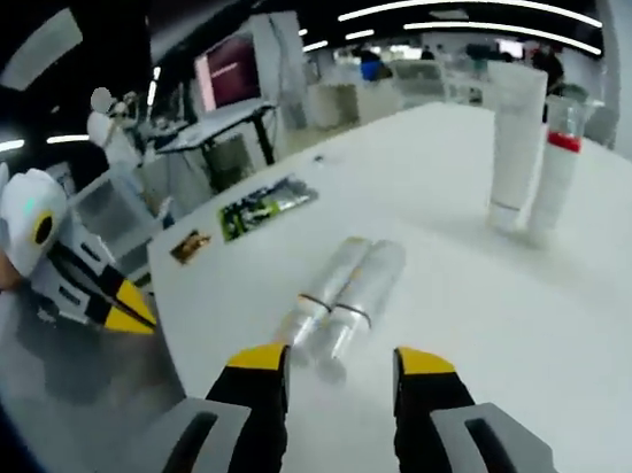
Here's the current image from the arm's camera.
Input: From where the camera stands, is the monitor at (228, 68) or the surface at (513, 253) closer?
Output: the surface at (513, 253)
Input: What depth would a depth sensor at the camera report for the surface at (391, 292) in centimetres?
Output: 20.4 centimetres
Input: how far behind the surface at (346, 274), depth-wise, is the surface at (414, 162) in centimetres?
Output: 20.2 centimetres
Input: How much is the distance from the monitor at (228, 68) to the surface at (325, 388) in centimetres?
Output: 77.5 centimetres
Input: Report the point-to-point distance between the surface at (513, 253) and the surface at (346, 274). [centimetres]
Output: 18.0 centimetres
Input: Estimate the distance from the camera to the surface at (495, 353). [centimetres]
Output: 13.0 centimetres
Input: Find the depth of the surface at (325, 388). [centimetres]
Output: 15.1 centimetres
